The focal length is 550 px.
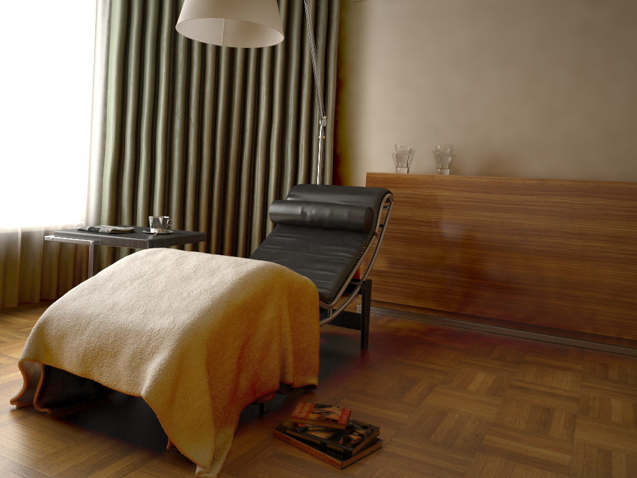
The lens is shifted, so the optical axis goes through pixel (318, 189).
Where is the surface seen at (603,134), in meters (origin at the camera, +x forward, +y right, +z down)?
(3.30, 1.71, -0.33)

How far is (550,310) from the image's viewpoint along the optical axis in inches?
119

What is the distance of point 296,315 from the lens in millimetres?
2062

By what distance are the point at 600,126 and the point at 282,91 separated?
2.05m

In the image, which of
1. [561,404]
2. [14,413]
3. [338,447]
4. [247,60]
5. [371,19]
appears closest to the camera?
[338,447]

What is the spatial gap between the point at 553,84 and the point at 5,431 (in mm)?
3304

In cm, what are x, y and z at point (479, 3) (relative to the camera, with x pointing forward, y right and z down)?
(365, 107, -124)

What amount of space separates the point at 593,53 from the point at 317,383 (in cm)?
260

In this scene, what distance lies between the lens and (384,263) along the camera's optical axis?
346 cm

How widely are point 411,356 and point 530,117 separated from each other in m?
1.77

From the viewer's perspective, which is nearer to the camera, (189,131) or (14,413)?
(14,413)

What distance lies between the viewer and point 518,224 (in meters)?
3.10

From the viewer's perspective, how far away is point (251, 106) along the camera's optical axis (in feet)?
12.3

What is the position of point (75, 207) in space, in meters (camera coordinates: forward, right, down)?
(3.32, -1.47, 0.11)

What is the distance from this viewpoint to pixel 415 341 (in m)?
2.90

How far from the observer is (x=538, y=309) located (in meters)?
3.05

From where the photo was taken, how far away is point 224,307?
1686mm

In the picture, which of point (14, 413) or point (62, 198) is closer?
point (14, 413)

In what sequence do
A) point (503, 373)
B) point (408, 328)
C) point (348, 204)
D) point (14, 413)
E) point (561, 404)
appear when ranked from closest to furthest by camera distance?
point (14, 413)
point (561, 404)
point (503, 373)
point (348, 204)
point (408, 328)

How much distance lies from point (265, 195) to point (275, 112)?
59cm

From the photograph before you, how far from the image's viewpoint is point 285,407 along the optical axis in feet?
6.40

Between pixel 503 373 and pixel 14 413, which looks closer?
pixel 14 413

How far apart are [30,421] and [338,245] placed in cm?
149
